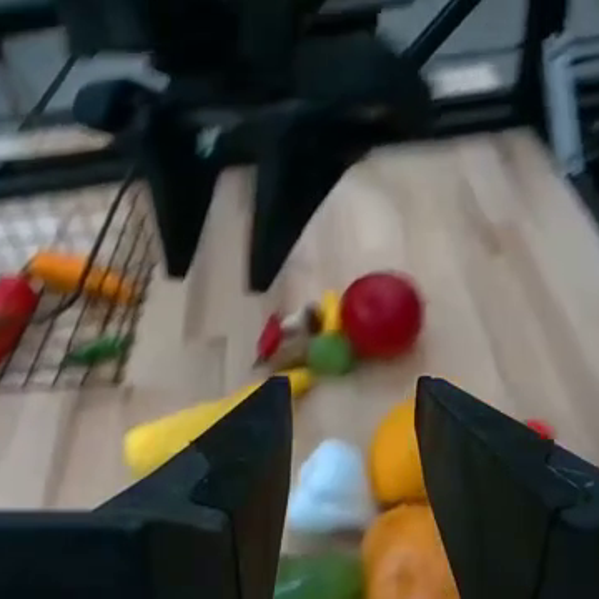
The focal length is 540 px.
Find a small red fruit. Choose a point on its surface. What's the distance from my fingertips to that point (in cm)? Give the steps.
Where the fingertips would meet: at (355, 398), depth ≈ 11.0 cm
Small red fruit: at (380, 298), depth ≈ 41.9 cm
Forward = object depth - fingertip depth = 41.9 - 11.0 = 30.9 cm
Right of the fingertips ≈ 4.7 cm
Down from the fingertips ≈ -2.4 cm
Straight-line distance = √(forward² + right² + down²) = √(30.9² + 4.7² + (-2.4)²) = 31.3 cm
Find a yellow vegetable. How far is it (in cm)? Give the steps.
Location: (55, 268)
Opposite edges: (25, 266), (130, 283)
Size in the image = √((130 - 25)² + (283 - 266)²) = 106 px
Real size ≈ 11.2 cm
Depth = focal length · real size / size in the image = 540 · 11.2 / 106 = 57.1 cm
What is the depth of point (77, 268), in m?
0.534
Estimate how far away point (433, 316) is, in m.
0.471
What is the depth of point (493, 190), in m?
0.584
